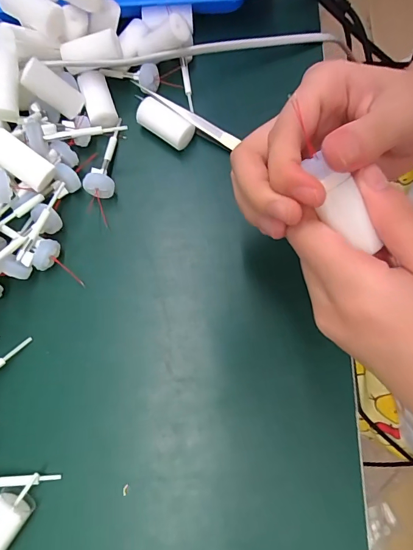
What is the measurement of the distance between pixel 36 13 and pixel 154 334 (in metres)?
0.232

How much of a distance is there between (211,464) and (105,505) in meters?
0.065

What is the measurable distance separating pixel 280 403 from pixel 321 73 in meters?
0.180

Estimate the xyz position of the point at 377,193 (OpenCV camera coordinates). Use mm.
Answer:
(70, -34, 156)

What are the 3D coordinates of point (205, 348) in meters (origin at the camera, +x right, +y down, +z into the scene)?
(-0.001, 0.047, 0.242)

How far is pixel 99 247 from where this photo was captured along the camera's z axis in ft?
0.852

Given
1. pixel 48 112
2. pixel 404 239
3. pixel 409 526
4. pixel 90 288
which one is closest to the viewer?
pixel 404 239

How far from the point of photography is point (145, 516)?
0.709 feet

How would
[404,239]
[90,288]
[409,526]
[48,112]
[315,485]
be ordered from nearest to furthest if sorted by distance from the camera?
[404,239]
[315,485]
[90,288]
[48,112]
[409,526]

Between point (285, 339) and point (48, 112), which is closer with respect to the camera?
point (285, 339)

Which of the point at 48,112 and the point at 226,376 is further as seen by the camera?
the point at 48,112

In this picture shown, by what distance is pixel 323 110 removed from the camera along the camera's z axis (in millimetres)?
173

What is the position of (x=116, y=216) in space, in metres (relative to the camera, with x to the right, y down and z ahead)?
(-0.064, -0.042, 0.270)

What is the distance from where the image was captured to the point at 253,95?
0.331 metres

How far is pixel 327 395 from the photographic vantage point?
0.753 feet

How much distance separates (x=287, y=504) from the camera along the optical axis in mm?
217

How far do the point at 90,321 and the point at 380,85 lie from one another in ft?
0.686

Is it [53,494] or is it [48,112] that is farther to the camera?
[48,112]

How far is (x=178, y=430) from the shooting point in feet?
0.752

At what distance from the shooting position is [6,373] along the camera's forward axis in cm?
24.0

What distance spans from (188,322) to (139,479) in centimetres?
9.7

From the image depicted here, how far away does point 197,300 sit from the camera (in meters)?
0.251

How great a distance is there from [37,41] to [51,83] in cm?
3.2
